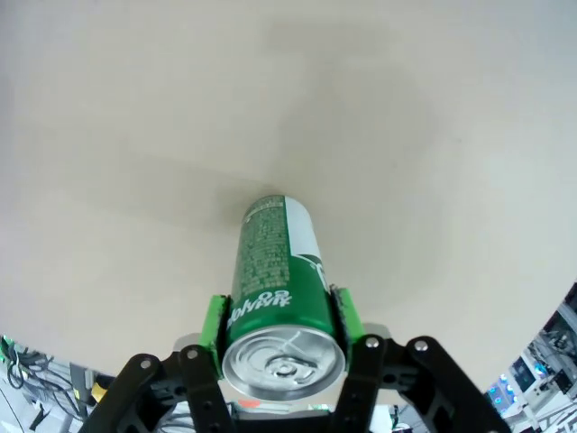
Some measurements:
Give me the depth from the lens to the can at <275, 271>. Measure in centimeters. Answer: 14.4
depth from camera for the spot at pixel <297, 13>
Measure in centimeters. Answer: 18.6
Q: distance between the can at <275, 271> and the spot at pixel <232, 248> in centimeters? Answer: 13.3
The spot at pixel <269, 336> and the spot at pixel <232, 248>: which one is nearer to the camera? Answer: spot at pixel <269, 336>
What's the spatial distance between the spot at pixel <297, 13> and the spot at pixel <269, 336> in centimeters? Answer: 19.5
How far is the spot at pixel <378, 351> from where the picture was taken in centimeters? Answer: 10.4
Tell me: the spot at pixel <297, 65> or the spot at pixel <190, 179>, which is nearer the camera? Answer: spot at pixel <297, 65>
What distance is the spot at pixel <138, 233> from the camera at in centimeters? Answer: 25.8
